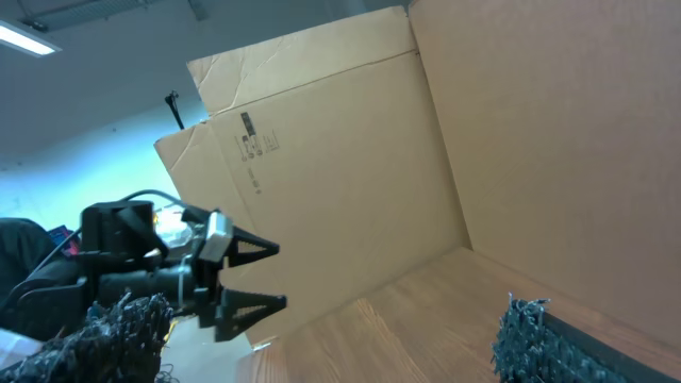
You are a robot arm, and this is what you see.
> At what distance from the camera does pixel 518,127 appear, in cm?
roughly 73.4 cm
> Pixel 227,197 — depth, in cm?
roughly 100.7 cm
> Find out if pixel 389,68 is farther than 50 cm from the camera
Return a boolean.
true
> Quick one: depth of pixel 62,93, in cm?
roughly 383.5 cm
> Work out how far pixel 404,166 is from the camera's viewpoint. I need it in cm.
roughly 113.6 cm
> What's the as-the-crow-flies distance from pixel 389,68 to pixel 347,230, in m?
roughly 0.533 m
